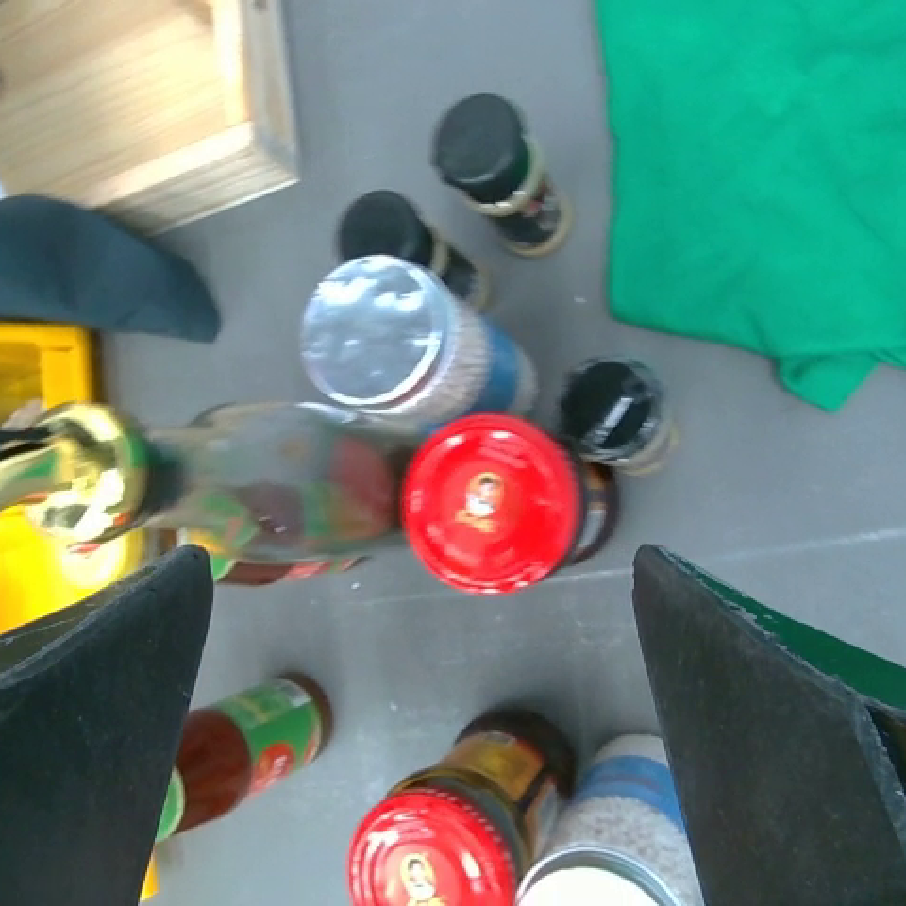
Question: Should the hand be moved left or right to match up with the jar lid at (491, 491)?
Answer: right

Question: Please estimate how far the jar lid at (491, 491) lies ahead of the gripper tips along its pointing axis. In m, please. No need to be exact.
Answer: about 0.08 meters

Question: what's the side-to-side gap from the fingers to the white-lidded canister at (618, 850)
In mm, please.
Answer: right by 64 millimeters

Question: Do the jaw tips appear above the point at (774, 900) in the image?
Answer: yes

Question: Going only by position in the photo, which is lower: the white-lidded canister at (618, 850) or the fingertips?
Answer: the white-lidded canister at (618, 850)

